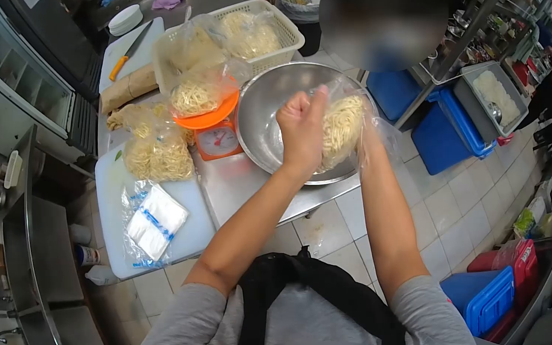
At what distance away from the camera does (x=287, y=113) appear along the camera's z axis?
284mm

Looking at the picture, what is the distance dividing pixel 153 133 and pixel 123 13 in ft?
3.27

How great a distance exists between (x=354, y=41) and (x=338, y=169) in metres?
1.60

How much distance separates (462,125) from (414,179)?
1.873ft

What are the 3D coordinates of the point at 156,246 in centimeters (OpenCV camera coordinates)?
(-29.7, 18.3, 49.0)

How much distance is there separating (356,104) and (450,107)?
1.16 m

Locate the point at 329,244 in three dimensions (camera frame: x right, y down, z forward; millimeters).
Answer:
(331, 438, 1327)

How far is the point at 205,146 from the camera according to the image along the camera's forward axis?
551 mm

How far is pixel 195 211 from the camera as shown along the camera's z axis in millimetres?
524

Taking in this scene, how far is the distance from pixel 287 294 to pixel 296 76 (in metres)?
0.41

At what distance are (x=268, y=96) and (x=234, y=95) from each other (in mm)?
75

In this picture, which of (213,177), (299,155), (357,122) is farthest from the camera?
(213,177)

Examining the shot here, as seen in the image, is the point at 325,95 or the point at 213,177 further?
the point at 213,177

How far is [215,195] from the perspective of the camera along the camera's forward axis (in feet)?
1.94

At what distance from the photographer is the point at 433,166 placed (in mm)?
1408

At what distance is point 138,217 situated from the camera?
51.7cm

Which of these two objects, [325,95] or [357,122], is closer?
[325,95]

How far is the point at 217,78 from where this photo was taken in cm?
46.1

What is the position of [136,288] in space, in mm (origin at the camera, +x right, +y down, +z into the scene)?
(-1020, 842, 1274)

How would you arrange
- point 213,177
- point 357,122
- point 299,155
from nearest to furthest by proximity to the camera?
point 299,155, point 357,122, point 213,177

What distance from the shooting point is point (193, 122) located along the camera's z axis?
45.2 cm

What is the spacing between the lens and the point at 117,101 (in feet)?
2.10
